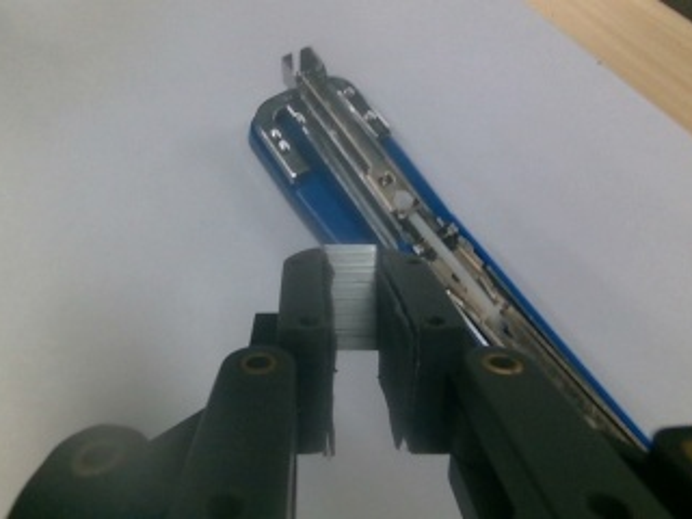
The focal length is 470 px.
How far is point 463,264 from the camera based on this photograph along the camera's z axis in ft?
0.558

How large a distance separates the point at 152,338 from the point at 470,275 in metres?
0.125

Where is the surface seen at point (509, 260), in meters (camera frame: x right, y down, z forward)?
(0.070, 0.000, 0.208)

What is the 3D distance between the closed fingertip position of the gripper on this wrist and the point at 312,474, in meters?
0.089

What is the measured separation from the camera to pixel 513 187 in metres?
0.225

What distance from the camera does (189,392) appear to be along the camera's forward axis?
0.577ft

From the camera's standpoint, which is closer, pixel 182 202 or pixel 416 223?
pixel 416 223

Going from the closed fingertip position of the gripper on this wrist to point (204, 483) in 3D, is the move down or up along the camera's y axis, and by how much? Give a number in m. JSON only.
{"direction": "down", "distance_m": 0.017}

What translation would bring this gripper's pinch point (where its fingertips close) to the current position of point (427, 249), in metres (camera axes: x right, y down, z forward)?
(0.029, -0.010, 0.060)

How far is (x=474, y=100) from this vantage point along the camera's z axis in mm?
248

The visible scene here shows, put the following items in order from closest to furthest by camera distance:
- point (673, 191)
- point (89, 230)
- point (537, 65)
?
point (89, 230), point (673, 191), point (537, 65)

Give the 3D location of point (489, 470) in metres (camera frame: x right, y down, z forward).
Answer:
(0.019, 0.028, 0.063)

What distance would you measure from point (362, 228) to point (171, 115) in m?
0.121

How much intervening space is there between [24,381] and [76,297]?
0.038 metres

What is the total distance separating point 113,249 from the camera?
200 mm

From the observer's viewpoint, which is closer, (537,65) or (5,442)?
(5,442)

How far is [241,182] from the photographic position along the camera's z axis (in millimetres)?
219

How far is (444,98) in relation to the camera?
0.248 m

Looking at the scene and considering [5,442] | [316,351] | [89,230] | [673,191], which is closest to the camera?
[316,351]

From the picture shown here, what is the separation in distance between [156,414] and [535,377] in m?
0.148

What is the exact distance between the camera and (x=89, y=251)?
0.654 feet

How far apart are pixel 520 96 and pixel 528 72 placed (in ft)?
0.060

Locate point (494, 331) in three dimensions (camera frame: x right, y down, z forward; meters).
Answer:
(0.048, 0.024, 0.159)

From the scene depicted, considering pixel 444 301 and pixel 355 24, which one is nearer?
pixel 444 301

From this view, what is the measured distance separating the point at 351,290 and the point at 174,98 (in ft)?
0.627

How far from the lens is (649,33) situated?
1.015 ft

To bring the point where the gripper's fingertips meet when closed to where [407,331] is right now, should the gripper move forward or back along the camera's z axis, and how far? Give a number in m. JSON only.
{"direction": "back", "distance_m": 0.035}
